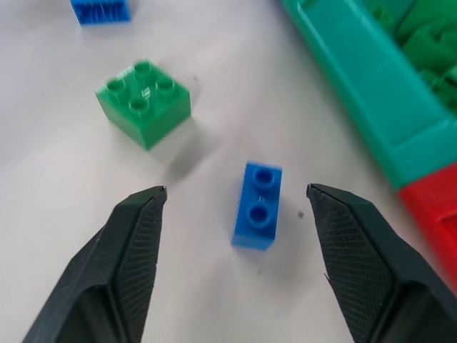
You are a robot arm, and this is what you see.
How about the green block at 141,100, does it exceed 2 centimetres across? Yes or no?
yes
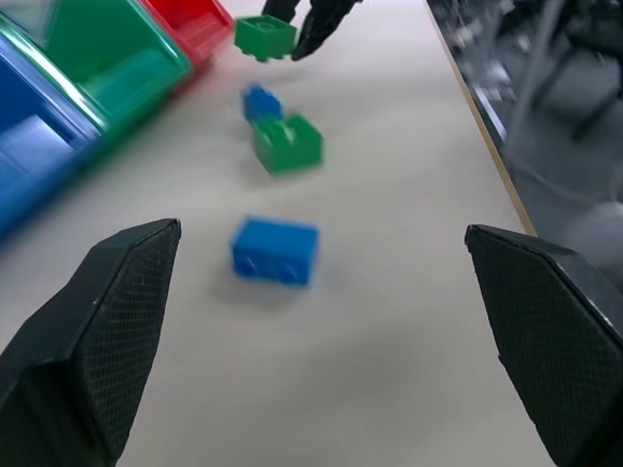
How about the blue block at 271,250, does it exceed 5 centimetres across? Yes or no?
no
